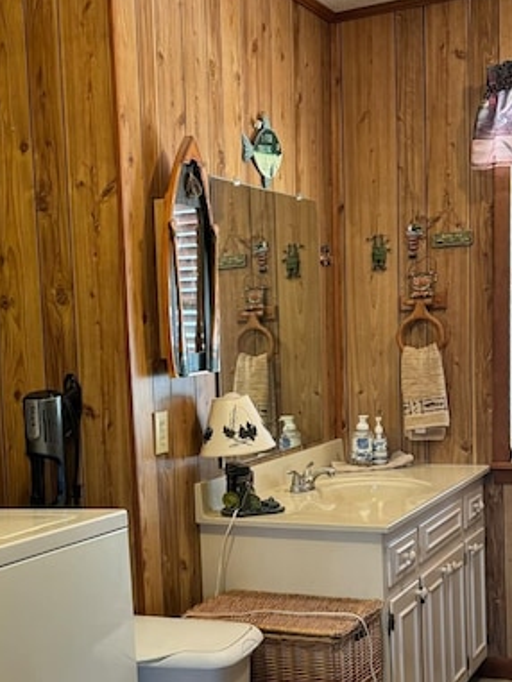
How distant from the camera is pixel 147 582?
9.59 ft

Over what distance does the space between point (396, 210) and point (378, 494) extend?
4.29 feet

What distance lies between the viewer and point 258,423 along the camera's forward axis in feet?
10.7

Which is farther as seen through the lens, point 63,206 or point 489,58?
point 489,58

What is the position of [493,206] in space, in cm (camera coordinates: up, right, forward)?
(50, 90, 427)

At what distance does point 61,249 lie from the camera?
295cm

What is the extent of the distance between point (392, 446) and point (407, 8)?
172 cm

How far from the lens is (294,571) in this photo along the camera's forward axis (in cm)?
313

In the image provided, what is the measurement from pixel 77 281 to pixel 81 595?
100 centimetres

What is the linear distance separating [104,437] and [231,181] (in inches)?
41.9

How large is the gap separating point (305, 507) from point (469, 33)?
201 centimetres

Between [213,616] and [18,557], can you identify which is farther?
[213,616]

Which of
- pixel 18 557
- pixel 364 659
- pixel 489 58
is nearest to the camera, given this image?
pixel 18 557

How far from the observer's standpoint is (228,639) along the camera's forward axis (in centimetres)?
257

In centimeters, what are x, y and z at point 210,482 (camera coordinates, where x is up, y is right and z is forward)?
(-45, -14, 333)

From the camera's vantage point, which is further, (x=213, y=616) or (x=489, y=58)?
(x=489, y=58)

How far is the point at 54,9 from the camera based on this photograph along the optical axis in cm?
295

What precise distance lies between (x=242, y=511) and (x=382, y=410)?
135 centimetres

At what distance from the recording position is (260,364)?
12.4ft

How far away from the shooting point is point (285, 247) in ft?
13.1

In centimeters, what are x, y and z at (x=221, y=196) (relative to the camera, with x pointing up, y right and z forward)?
(46, -12, 346)

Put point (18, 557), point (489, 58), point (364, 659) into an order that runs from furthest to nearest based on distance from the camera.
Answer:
1. point (489, 58)
2. point (364, 659)
3. point (18, 557)

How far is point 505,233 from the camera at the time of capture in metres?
4.25
